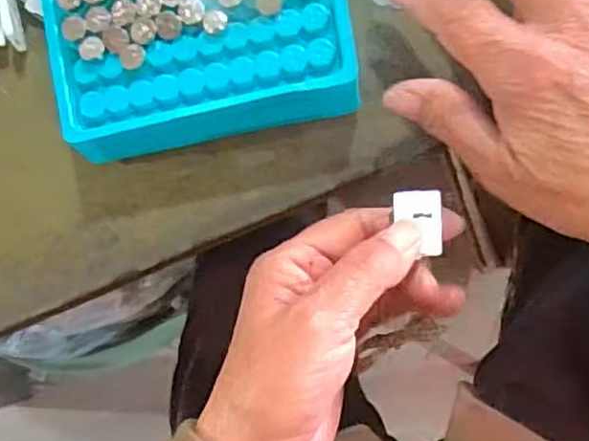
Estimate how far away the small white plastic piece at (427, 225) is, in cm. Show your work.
Opposite edges: (422, 190), (422, 257)
Real size ≈ 2.8 cm
Size in the image = 257 − 190 = 67 px
Focal length ≈ 670 px
Depth = focal length × real size ÷ size in the image = 670 × 2.8 ÷ 67 = 28.0 cm
